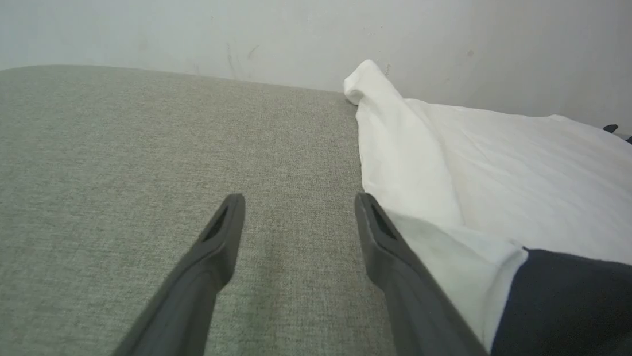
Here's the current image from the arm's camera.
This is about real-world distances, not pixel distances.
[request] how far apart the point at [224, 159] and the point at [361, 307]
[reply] 5 inches
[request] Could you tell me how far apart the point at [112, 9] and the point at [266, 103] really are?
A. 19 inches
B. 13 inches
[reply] B. 13 inches
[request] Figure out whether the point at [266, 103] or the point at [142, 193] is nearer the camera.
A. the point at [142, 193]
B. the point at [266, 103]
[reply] A. the point at [142, 193]
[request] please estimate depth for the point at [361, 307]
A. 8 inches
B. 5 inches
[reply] B. 5 inches
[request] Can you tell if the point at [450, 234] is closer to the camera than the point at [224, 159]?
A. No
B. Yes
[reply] B. Yes
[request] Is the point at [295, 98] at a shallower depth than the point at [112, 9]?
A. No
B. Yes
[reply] B. Yes
